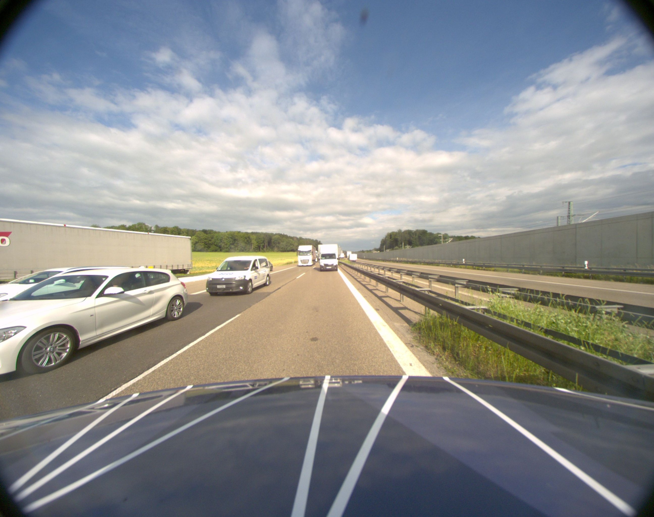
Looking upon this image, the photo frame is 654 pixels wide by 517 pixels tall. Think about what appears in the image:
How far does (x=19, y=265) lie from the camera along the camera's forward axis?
40.2ft

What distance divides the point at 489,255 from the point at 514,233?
5461mm

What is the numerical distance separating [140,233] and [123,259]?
7.89 ft

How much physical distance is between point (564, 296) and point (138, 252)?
26061 mm

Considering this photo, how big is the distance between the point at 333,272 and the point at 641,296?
63.7 ft

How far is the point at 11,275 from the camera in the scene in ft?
39.3

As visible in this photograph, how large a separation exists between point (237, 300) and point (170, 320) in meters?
3.73

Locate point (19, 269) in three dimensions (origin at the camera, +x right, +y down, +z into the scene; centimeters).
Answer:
(-1645, 47, 1224)

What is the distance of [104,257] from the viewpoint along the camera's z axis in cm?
1589

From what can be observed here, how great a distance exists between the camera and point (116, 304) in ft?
14.4

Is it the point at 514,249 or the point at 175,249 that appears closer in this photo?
the point at 175,249

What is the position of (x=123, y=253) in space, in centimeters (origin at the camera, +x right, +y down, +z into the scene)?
(-1519, -58, 1704)

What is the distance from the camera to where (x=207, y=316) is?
6916 mm

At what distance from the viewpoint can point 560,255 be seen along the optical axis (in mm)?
24881

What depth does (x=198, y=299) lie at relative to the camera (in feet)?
32.9

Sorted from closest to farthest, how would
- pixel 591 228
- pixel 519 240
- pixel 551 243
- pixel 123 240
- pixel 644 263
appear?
pixel 123 240 → pixel 644 263 → pixel 591 228 → pixel 551 243 → pixel 519 240

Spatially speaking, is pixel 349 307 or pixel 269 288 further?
pixel 269 288

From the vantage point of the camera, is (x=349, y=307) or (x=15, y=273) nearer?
(x=349, y=307)

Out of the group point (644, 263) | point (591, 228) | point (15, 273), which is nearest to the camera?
point (15, 273)

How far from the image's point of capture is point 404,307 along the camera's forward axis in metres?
7.33

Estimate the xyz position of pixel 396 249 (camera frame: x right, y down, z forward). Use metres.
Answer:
(22.58, -3.85, 76.32)

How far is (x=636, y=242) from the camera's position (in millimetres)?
18636

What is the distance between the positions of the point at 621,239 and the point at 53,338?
110ft
